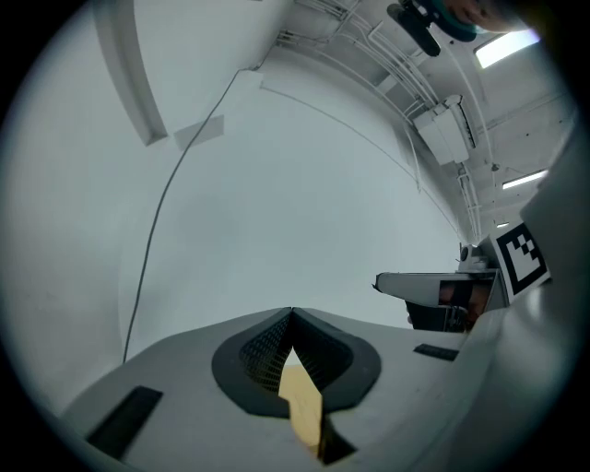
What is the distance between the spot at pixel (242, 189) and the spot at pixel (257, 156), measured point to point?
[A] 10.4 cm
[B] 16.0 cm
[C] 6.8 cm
B

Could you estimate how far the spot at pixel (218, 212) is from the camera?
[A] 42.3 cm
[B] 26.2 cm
A

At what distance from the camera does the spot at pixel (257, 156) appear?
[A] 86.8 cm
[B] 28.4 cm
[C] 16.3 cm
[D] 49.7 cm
D

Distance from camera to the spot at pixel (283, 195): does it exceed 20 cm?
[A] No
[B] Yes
B

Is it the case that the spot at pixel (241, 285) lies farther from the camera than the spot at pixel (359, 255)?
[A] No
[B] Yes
A

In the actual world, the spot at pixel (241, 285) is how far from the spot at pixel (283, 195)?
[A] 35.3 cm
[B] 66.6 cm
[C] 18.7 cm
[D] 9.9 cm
A

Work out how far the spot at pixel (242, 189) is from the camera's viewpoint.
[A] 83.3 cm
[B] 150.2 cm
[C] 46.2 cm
C

